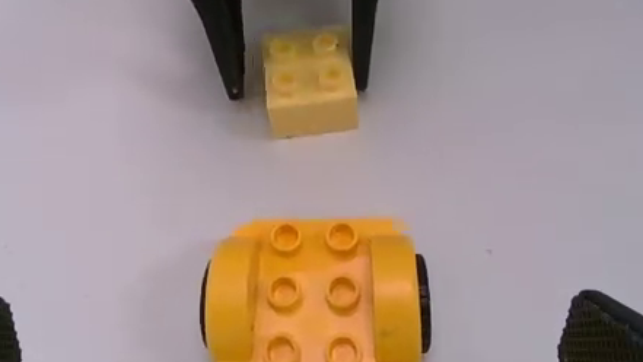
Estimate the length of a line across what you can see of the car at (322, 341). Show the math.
Real size: about 5.7 cm
Edges: (204, 341), (426, 341)
Size in the image = 426 - 204 = 222 px
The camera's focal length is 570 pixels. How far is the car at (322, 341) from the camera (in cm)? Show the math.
Distance from the camera = focal length * real size / size in the image = 570 * 5.7 / 222 = 14.6 cm
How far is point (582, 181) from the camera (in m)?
0.190
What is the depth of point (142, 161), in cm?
21.7
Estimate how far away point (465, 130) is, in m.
0.208
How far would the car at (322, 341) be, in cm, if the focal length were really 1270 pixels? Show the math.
Distance from the camera = focal length * real size / size in the image = 1270 * 5.7 / 222 = 32.6 cm
